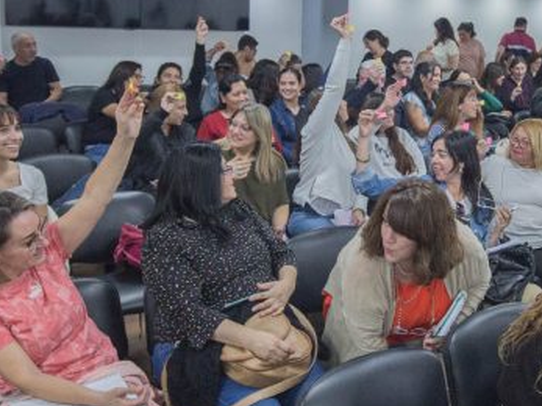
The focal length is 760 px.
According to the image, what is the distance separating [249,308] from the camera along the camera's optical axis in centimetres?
268

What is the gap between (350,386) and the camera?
7.02ft

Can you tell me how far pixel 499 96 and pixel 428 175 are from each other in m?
3.64

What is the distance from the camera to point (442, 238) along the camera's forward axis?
2.64 m

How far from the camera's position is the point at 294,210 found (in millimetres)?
4414

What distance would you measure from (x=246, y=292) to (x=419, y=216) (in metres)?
0.66

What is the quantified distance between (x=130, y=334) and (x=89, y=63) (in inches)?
202

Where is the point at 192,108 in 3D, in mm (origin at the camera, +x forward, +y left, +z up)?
(6330, 616, 765)

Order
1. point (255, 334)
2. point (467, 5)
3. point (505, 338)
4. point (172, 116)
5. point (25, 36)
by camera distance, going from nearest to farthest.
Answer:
point (505, 338), point (255, 334), point (172, 116), point (25, 36), point (467, 5)

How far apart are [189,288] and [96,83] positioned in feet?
21.7

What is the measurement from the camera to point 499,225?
12.5 ft

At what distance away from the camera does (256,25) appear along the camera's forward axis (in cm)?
986

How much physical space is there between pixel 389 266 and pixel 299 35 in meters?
7.96

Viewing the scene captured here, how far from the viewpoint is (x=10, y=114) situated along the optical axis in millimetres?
3362

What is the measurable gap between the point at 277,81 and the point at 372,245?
3.44 metres

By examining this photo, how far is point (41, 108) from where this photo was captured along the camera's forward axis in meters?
6.56

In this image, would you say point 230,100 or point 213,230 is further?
point 230,100

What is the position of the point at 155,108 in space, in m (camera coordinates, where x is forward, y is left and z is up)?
(5.28, 0.76, 0.63)

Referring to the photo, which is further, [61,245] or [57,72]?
[57,72]

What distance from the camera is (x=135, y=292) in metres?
3.55

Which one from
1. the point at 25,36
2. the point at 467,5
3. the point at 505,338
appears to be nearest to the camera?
the point at 505,338

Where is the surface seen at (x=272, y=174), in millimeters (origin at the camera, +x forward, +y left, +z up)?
(3923, -14, 147)

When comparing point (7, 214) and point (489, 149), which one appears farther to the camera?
point (489, 149)
